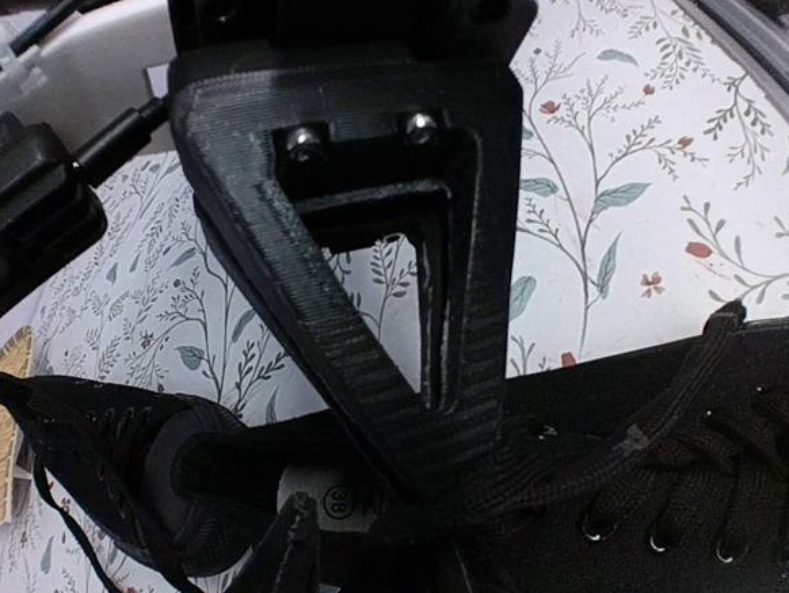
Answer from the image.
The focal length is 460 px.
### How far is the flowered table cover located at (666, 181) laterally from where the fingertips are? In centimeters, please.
12.9cm right, approximately.

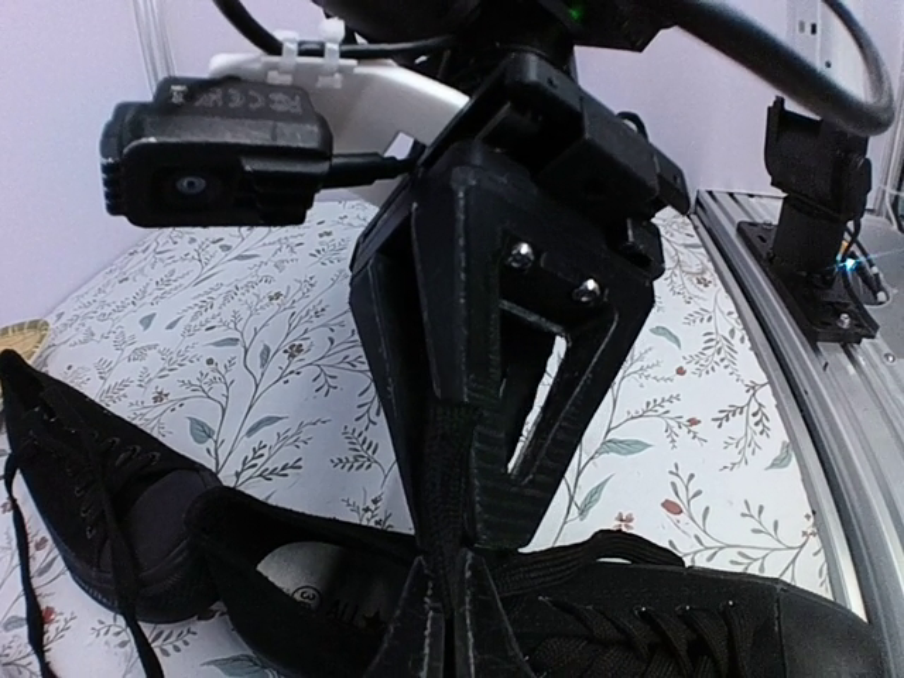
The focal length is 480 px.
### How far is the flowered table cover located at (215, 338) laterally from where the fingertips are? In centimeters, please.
18.8cm left, approximately.

